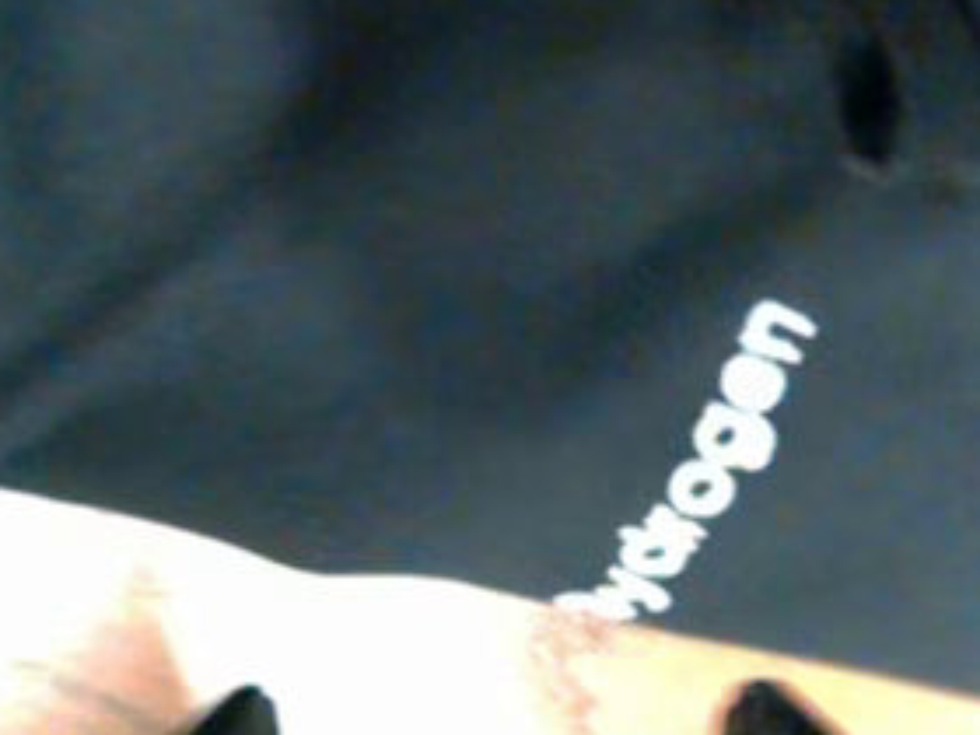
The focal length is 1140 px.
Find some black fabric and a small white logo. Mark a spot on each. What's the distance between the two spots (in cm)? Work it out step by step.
Black fabric: at (173, 113), depth ≈ 15.2 cm
Small white logo: at (733, 439), depth ≈ 17.9 cm
Difference across the image ≈ 9.2 cm
Depth difference = 17.9 − 15.2 = 2.7 cm
Total distance = √(difference across the image² + depth difference²) = √(9.2² + 2.7²) = 9.6 cm
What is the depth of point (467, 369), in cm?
17.1
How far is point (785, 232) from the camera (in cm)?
16.7
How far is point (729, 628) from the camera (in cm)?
19.5
